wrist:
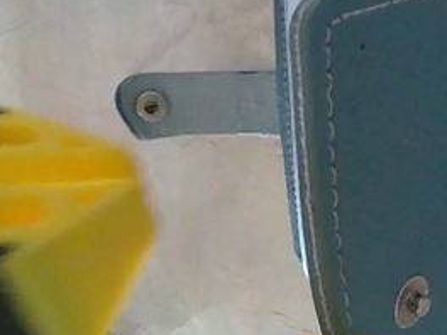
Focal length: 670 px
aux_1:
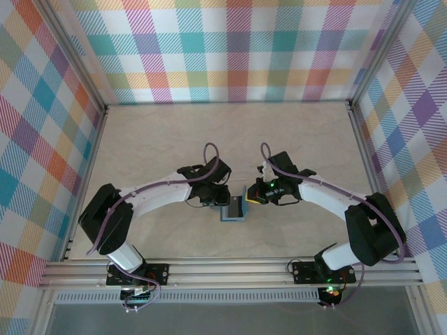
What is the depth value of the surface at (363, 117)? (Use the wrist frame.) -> 8.8 cm
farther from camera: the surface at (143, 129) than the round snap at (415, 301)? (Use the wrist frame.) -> yes
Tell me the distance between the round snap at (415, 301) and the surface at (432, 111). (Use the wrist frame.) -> 3.3 cm
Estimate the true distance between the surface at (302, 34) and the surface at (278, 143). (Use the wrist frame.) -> 13.7 cm
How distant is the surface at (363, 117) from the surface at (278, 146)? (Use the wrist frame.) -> 12.7 cm
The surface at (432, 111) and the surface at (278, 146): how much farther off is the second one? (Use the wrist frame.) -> 11.7 cm
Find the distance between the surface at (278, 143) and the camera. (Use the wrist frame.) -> 21.4 cm
